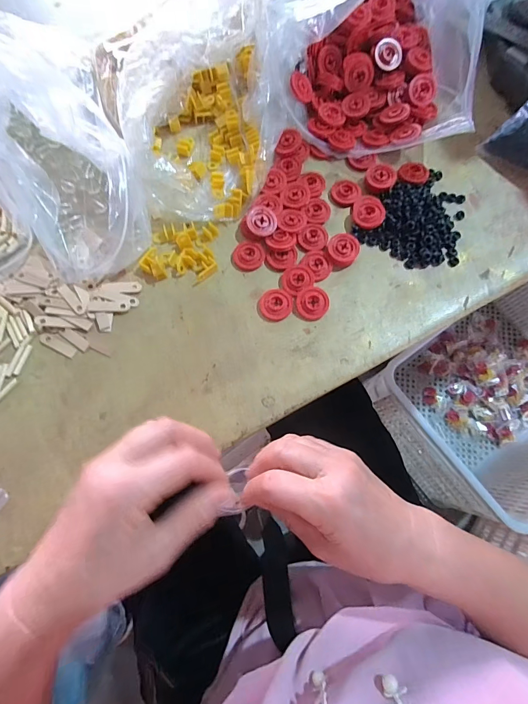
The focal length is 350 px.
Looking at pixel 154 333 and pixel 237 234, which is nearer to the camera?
pixel 154 333

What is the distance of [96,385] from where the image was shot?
0.33 metres

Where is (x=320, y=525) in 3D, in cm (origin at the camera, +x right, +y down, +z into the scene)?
(3.6, 10.9, 22.1)

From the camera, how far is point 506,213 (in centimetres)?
38.8

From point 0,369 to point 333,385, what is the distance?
316mm

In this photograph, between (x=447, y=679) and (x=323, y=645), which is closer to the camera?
(x=447, y=679)

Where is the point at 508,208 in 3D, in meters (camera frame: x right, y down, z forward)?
(0.271, -0.159, 0.389)

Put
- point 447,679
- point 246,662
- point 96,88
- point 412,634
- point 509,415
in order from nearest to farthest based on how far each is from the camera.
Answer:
point 447,679
point 412,634
point 246,662
point 96,88
point 509,415

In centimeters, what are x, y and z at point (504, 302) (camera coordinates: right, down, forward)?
(75.8, -15.6, 111.0)

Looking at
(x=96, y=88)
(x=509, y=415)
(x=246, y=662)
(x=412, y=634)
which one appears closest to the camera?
(x=412, y=634)

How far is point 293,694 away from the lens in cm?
26.0

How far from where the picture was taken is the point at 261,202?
0.38m

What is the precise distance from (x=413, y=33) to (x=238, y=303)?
15.22 inches

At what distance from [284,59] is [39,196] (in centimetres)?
30.5

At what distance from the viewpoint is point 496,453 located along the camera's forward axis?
1.02 m

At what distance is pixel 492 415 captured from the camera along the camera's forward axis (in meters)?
1.03

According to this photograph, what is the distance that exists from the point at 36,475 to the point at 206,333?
19.4 cm

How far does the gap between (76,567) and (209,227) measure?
31.3 cm

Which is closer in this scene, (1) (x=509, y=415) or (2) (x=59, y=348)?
(2) (x=59, y=348)

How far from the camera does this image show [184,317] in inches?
13.79

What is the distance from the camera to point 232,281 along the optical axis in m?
0.36

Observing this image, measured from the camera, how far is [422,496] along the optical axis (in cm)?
101.0

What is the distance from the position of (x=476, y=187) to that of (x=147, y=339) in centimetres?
39.6
